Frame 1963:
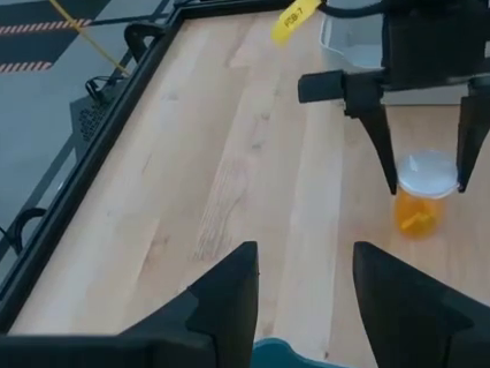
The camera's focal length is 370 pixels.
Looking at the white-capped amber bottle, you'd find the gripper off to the left in this shot.
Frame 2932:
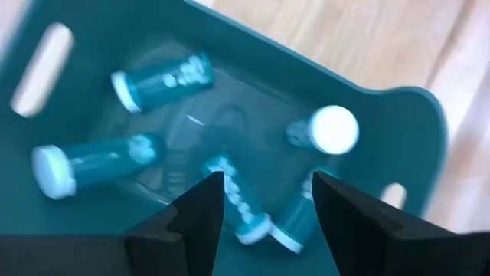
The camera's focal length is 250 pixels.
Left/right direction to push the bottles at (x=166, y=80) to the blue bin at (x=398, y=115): right.
